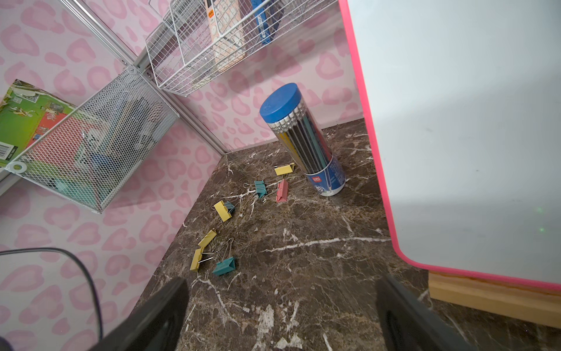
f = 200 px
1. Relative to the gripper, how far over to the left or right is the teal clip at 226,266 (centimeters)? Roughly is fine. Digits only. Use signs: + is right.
-12
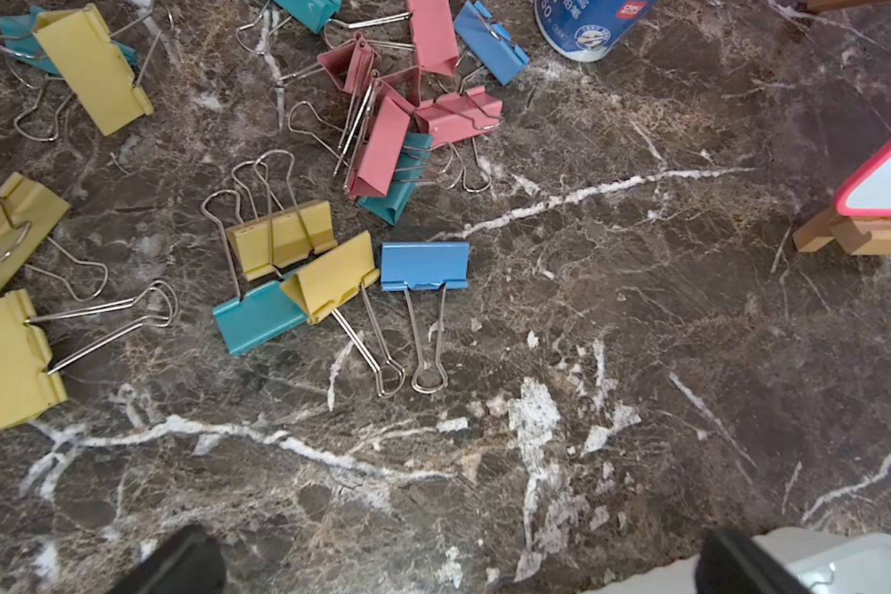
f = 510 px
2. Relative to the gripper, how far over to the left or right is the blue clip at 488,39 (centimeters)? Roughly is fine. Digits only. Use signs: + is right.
2
